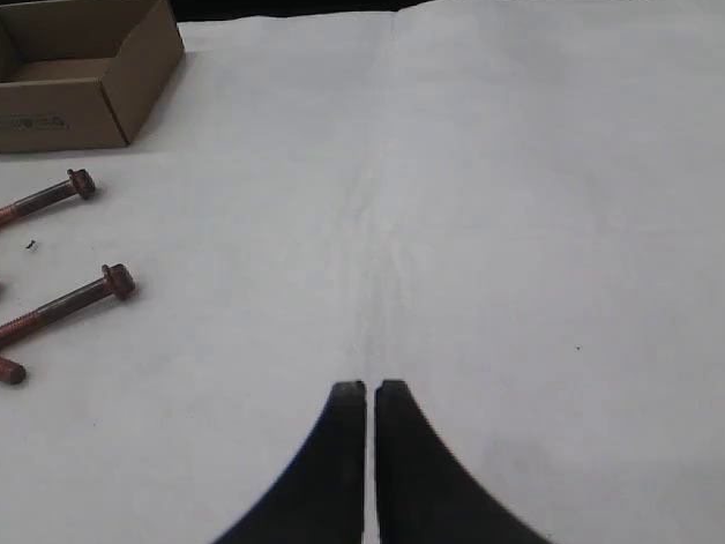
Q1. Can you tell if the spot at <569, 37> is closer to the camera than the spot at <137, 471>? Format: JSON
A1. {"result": false}

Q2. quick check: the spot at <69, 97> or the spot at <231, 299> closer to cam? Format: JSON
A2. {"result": "spot at <231, 299>"}

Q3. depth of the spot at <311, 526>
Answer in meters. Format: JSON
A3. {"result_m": 0.066}

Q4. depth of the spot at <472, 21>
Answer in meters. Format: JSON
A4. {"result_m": 0.463}

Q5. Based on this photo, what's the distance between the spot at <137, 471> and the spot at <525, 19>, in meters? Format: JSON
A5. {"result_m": 0.427}

